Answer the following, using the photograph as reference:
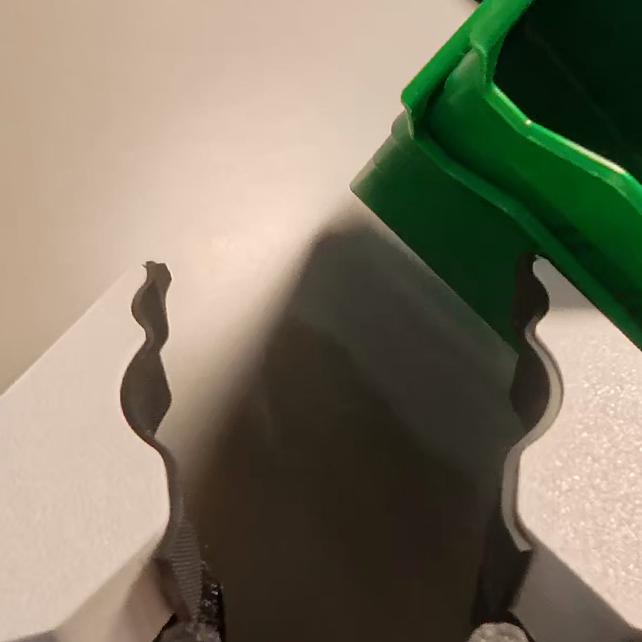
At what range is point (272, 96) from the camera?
251mm

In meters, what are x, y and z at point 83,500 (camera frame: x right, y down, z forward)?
(-0.030, 0.022, 0.076)

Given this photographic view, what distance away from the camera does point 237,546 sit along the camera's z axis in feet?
0.536

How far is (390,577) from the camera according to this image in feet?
0.597

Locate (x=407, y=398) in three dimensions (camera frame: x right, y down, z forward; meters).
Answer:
(0.031, 0.028, 0.216)

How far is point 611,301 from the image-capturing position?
13.6cm

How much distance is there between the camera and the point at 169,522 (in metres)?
0.073

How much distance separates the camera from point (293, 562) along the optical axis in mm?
169

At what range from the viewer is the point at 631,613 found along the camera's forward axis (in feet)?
0.200

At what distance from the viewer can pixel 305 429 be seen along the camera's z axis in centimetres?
19.0

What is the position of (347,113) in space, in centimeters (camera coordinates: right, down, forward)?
(1.2, -9.4, 27.2)

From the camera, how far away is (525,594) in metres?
0.070
